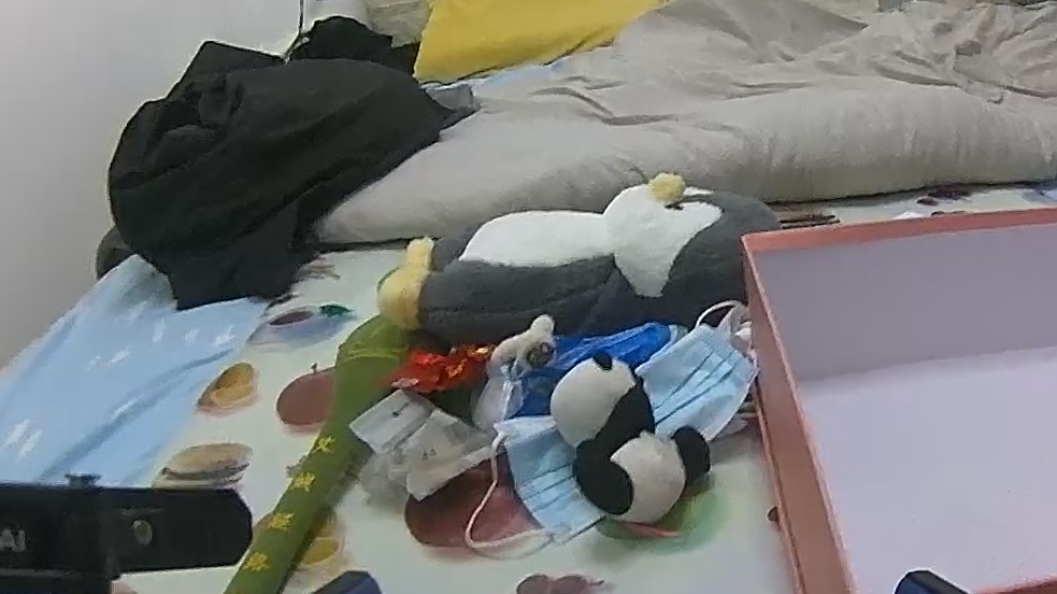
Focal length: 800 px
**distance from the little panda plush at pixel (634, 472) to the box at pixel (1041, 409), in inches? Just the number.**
11.6

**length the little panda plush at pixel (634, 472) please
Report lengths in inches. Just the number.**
4.1

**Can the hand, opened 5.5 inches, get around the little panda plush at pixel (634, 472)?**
yes

